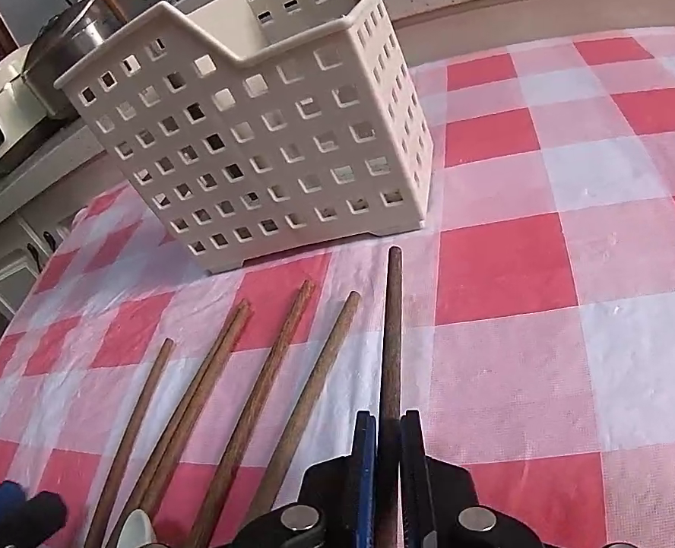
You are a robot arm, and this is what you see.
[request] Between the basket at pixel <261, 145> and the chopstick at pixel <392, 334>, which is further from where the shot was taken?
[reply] the basket
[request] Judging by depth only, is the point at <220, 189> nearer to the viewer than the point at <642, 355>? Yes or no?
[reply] no
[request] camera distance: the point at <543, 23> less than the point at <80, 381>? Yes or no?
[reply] no
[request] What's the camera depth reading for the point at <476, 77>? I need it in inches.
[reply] ~13.2 in
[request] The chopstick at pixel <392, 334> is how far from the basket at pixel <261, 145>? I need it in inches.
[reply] ~4.0 in
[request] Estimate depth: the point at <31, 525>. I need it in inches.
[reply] ~5.9 in
